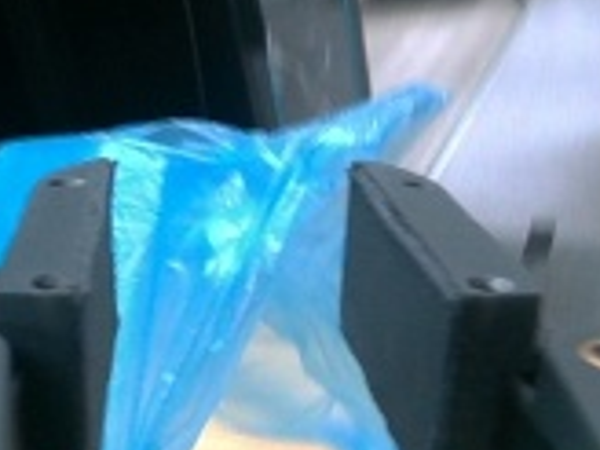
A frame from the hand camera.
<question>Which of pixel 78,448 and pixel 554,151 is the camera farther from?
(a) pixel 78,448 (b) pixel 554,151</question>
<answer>(b) pixel 554,151</answer>
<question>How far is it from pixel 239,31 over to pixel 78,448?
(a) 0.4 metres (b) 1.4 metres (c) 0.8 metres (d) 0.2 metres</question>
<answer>(b) 1.4 metres</answer>
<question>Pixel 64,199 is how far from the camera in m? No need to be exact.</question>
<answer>0.1 metres</answer>
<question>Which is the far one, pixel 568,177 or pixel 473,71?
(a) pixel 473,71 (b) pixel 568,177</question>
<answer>(a) pixel 473,71</answer>
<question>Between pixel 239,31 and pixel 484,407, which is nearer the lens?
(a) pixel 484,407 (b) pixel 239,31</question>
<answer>(a) pixel 484,407</answer>
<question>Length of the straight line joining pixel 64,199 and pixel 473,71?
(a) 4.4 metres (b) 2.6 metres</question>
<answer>(b) 2.6 metres</answer>
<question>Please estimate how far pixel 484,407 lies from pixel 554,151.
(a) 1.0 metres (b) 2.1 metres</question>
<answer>(b) 2.1 metres</answer>
